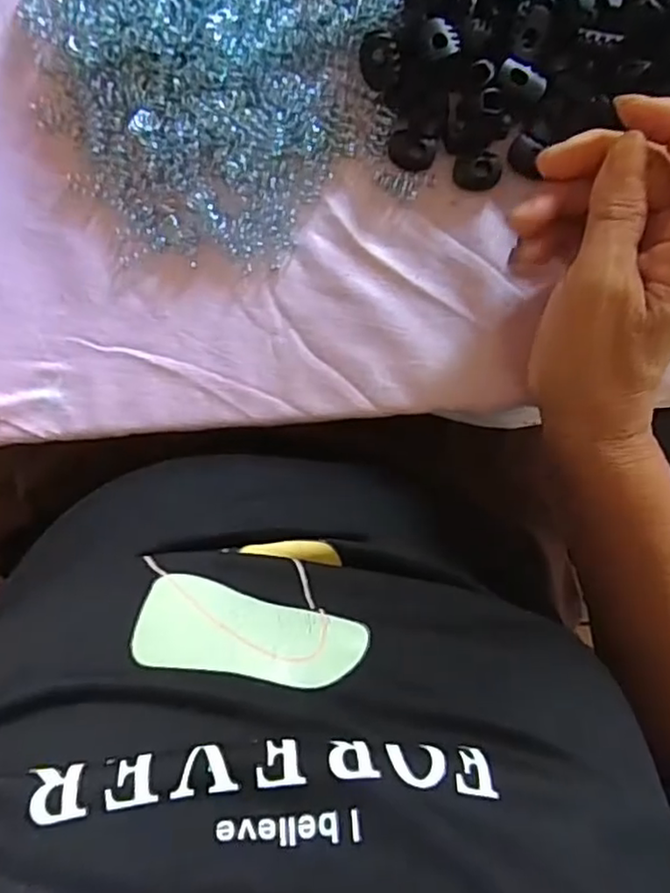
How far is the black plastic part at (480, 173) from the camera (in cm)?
30.2
